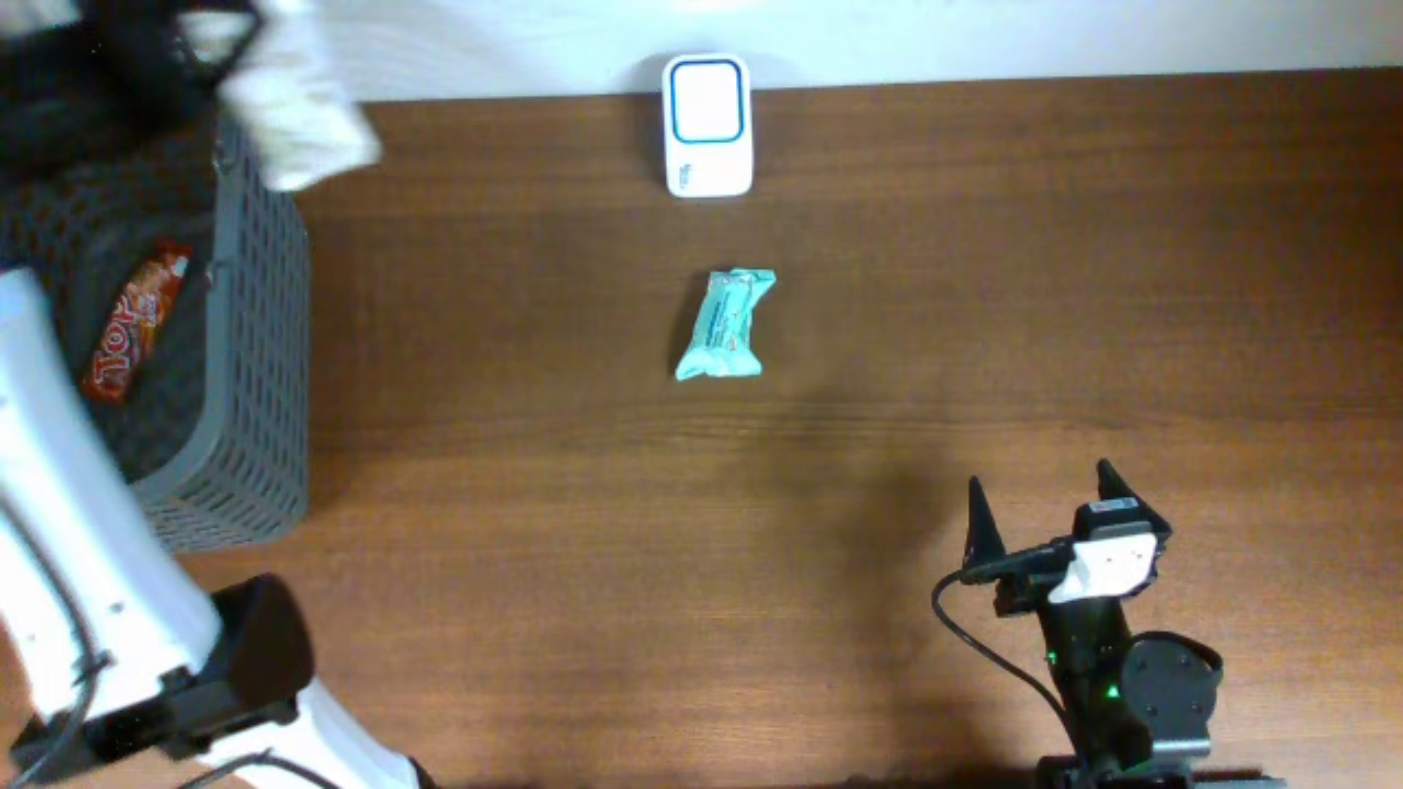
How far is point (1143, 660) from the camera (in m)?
0.604
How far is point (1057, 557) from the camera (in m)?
0.704
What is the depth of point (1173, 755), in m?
0.588
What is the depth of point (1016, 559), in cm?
70.5
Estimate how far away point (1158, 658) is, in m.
0.605
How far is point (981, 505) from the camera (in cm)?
74.3
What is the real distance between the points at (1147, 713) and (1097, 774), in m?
0.090
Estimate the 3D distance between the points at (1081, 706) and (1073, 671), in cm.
3.0
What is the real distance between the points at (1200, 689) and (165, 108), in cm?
63.8
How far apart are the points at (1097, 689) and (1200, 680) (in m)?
0.062
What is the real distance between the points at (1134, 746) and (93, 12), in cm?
67.5
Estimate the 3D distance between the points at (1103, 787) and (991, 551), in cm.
16.6
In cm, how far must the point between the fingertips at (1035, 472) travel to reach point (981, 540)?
9.0
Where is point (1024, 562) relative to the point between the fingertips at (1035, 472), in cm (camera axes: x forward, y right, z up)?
-6.7, -3.0, -5.8
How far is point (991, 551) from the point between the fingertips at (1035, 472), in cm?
9.5
